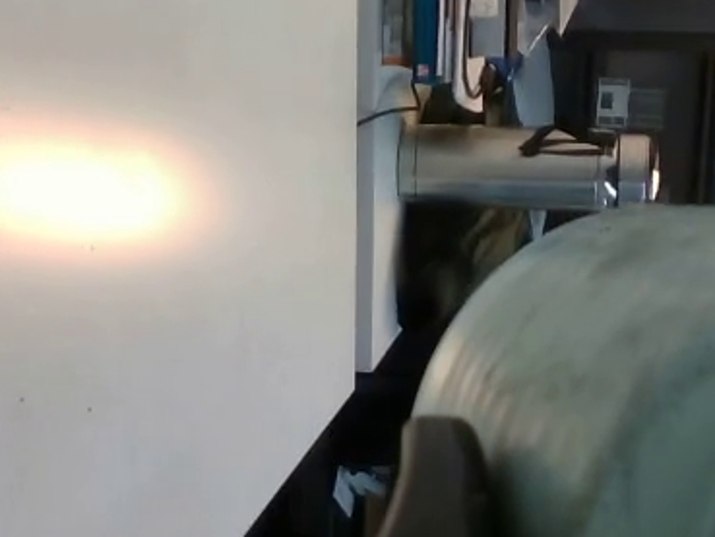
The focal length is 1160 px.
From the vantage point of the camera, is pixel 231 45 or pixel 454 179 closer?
pixel 231 45

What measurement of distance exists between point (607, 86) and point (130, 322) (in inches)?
44.59

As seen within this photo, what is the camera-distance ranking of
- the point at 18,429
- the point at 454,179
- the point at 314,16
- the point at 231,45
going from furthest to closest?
the point at 454,179 → the point at 314,16 → the point at 231,45 → the point at 18,429

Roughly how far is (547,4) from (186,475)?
20.76 inches

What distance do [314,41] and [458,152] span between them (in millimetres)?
209

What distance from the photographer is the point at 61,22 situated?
39.5 cm

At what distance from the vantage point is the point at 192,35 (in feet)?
1.668

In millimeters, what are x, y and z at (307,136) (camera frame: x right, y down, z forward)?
(-30, -78, 678)

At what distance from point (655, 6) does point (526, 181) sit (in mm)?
683

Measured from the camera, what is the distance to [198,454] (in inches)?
21.42

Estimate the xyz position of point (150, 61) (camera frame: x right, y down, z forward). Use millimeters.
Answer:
(-84, -85, 469)

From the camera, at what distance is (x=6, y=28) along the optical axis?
0.366 meters

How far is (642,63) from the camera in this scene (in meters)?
1.465

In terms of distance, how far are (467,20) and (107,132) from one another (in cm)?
43.0

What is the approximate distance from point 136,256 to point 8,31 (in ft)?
0.409

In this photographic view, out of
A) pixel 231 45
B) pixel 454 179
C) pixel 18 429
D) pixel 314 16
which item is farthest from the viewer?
pixel 454 179

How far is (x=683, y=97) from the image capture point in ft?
4.908

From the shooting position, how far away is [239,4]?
1.838 feet

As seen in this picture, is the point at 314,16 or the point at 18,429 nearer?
the point at 18,429

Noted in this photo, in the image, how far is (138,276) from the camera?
47.0 centimetres

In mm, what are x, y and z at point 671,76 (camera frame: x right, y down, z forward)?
(401, -246, 1478)

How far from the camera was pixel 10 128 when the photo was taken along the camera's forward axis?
375 millimetres
